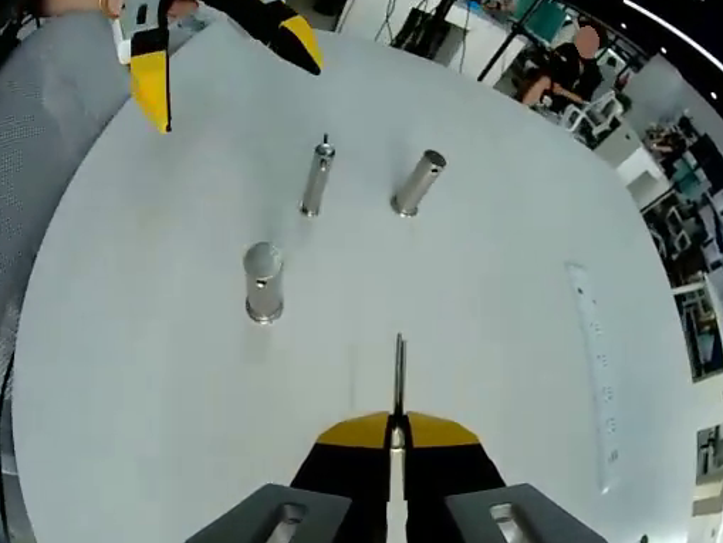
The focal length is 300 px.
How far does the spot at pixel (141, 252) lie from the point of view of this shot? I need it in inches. 7.0 in
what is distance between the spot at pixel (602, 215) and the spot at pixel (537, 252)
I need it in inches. 12.3 in
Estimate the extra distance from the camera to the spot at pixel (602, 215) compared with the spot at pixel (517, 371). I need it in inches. 8.5 in
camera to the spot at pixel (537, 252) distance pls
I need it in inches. 12.1 in
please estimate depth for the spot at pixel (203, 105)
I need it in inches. 10.2 in
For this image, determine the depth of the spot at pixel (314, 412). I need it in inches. 6.8 in
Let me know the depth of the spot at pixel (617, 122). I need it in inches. 83.8 in
